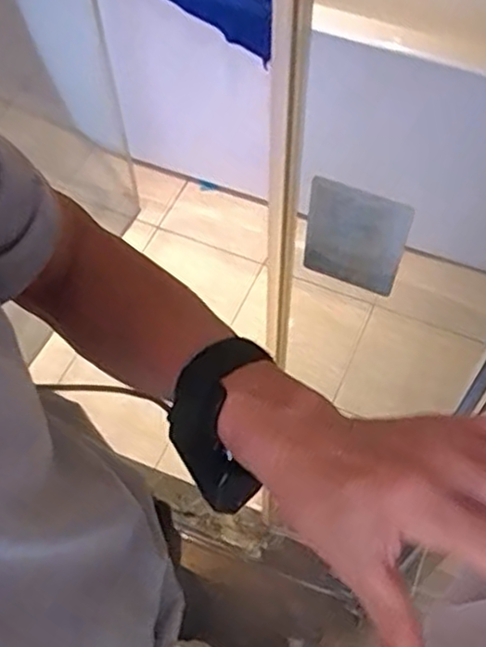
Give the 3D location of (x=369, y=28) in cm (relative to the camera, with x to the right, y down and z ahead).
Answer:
(22.6, -52.2, 127.3)

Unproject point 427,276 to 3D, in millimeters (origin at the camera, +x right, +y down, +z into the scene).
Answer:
(434, -109, 1632)

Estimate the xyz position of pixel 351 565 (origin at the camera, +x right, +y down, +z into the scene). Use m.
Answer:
(0.052, 0.116, 0.322)

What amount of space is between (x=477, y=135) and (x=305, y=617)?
97.4 cm

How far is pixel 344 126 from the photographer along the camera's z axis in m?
1.54

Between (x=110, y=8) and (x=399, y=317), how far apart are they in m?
0.85

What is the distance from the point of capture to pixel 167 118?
1.47 metres

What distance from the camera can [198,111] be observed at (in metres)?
1.41

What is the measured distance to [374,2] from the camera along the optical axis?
1.62m

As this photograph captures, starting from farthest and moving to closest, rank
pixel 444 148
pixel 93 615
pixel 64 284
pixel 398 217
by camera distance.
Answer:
pixel 444 148, pixel 398 217, pixel 64 284, pixel 93 615

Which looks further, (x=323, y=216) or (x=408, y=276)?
(x=408, y=276)

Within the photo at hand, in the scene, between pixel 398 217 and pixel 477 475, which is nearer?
pixel 477 475

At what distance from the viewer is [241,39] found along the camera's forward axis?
4.120 feet

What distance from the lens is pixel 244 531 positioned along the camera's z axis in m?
1.31

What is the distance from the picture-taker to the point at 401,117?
144.8 cm

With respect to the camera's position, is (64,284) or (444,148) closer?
(64,284)

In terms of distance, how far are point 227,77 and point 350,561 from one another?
1145mm

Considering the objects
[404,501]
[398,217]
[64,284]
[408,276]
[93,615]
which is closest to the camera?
[404,501]

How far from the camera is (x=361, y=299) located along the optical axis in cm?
158.1

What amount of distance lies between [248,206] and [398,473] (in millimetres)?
1404

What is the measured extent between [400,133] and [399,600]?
4.267 feet

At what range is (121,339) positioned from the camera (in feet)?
1.40

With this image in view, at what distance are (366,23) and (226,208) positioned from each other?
0.54 m
